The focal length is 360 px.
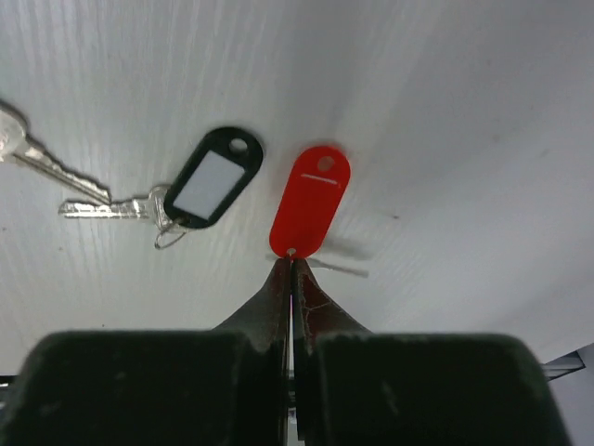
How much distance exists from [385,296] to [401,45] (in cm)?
15.9

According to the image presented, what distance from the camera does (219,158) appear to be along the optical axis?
0.122 meters

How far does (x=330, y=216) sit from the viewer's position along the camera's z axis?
14.3 centimetres

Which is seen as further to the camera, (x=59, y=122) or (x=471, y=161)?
(x=471, y=161)

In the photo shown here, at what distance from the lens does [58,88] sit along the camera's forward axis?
0.326 ft

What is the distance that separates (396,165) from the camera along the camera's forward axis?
0.139 metres

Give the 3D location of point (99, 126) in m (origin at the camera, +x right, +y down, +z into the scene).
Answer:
(-0.060, -0.030, 0.110)

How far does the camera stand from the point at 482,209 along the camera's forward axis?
168mm

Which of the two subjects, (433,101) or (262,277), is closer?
(433,101)

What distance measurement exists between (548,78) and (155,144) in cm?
13.0

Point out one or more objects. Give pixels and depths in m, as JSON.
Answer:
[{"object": "bare silver key", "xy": [27, 149], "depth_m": 0.112}, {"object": "red-tagged key", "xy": [310, 200], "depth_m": 0.137}, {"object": "black-tagged key", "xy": [214, 178], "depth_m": 0.128}]

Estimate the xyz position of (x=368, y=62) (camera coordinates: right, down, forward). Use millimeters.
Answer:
(21, -47, 105)

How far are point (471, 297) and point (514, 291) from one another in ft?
0.099

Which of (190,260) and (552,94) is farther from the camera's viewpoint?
(190,260)

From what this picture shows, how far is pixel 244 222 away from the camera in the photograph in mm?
154

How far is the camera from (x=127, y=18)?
8.8cm

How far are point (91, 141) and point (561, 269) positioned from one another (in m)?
0.267

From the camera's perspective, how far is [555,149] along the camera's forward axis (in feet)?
0.468
